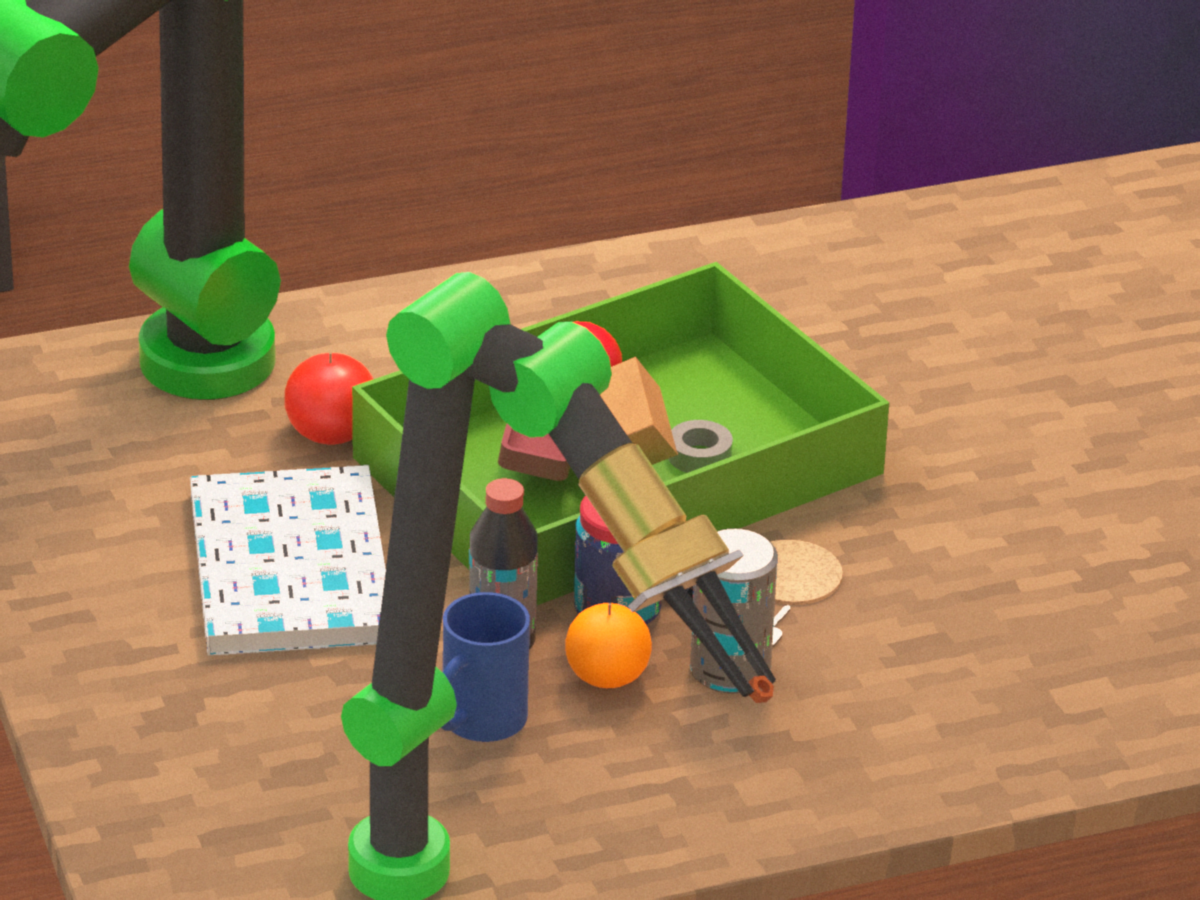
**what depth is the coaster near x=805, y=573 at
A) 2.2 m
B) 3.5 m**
B

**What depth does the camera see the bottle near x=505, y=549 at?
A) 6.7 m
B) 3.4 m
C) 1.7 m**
B

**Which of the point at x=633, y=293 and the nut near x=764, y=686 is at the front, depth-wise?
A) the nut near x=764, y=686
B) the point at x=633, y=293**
A

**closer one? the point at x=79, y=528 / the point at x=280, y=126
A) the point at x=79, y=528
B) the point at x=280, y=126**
A

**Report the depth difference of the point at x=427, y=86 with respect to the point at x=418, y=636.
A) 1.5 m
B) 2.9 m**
B

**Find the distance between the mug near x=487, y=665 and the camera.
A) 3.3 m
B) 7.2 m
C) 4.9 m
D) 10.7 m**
A

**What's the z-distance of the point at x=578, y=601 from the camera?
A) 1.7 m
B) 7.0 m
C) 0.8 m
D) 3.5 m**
D

